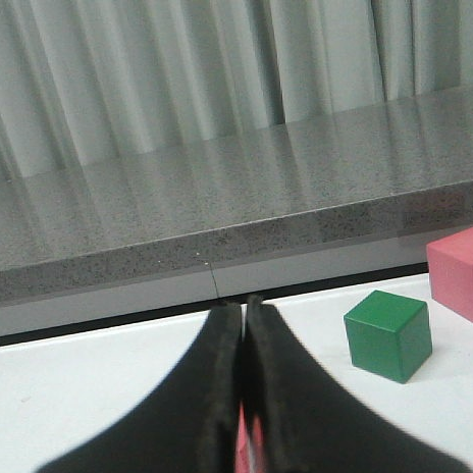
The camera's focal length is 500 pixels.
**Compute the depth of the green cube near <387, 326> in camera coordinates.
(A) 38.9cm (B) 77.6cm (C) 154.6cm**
A

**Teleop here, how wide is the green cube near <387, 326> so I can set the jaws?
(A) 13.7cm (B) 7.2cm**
B

